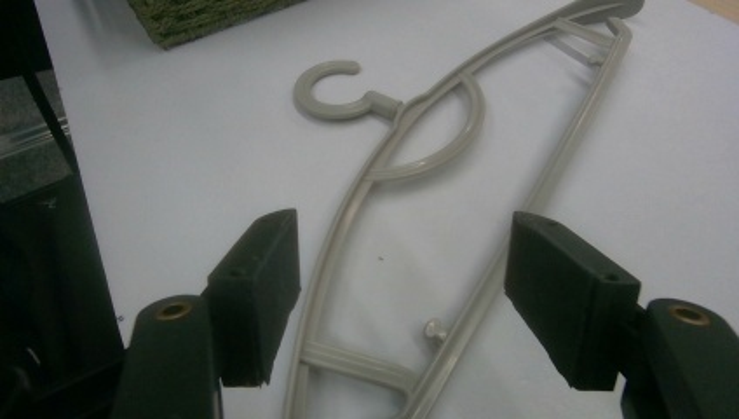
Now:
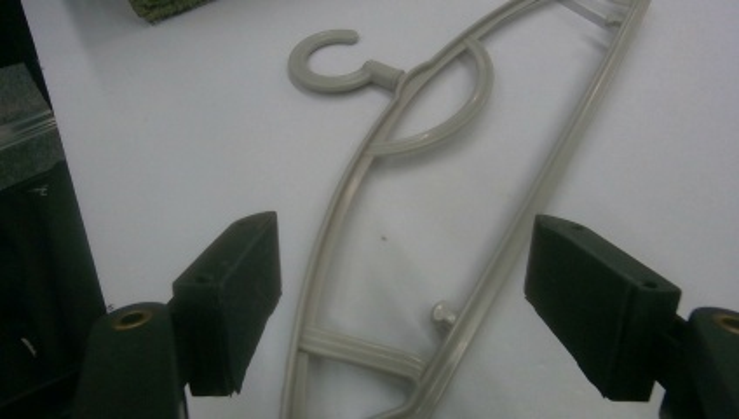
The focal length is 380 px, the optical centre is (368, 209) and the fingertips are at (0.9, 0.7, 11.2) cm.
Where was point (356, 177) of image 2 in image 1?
[355, 200]
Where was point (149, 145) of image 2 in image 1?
[160, 163]
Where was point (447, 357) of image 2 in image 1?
[437, 370]
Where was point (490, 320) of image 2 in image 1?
[479, 337]
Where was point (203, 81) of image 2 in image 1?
[213, 104]
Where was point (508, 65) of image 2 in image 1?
[499, 98]
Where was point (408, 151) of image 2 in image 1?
[405, 177]
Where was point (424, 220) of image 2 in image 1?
[419, 243]
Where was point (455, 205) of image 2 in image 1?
[448, 228]
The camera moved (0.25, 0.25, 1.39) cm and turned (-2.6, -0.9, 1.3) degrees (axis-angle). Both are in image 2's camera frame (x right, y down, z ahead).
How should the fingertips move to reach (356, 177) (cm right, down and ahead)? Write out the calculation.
In image 1: (355, 200)
Lens distortion: small
Corrected for the turn = (355, 200) rotated by (2.6, 0.9, -1.3) degrees = (361, 183)
Parallax in y = 183 − 177 = 6 px, too small to triangulate
Depth ≈ 20.5 cm
Right of the camera = (x − centre x) × depth / focal length = (356 − 368) × 20.5 / 380 = -0.6 cm
Down from the camera = (y − centre y) × depth / focal length = (177 − 209) × 20.5 / 380 = -1.7 cm
From the fingertips = (right, down, depth) − fingertips = (-0.6, -1.7, 20.5) − (0.9, 0.7, 11.2) = (-1.5, -2.4, 9.3) cm
Between the fingers? no
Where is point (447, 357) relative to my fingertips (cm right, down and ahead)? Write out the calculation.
In image 1: (437, 370)
Lens distortion: small
Corrected for the turn = (437, 370) rotated by (2.6, 0.9, -1.3) degrees = (445, 349)
Parallax in y = 349 − 357 = -8 px, too small to triangulate
Depth ≈ 15.6 cm
Right of the camera = (x − centre x) × depth / focal length = (447 − 368) × 15.6 / 380 = 3.2 cm
Down from the camera = (y − centre y) × depth / focal length = (357 − 209) × 15.6 / 380 = 6.1 cm
From the fingertips = (right, down, depth) − fingertips = (3.2, 6.1, 15.6) − (0.9, 0.7, 11.2) = (2.3, 5.4, 4.4) cm
Between the fingers? no
